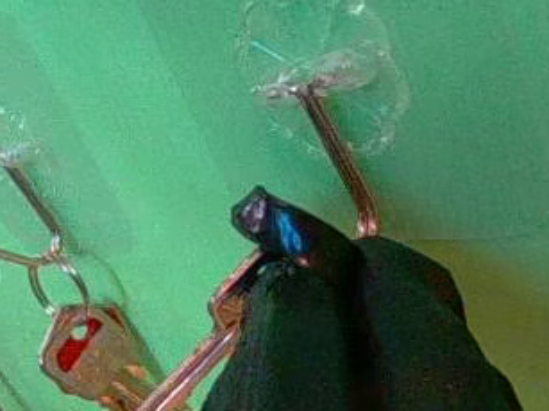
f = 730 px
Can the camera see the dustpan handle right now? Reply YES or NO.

NO

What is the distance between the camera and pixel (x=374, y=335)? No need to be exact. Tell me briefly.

Around 8 cm.

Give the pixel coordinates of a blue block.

I can't spot any blue block.

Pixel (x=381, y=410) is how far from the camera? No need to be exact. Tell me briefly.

About 7 cm from the camera.

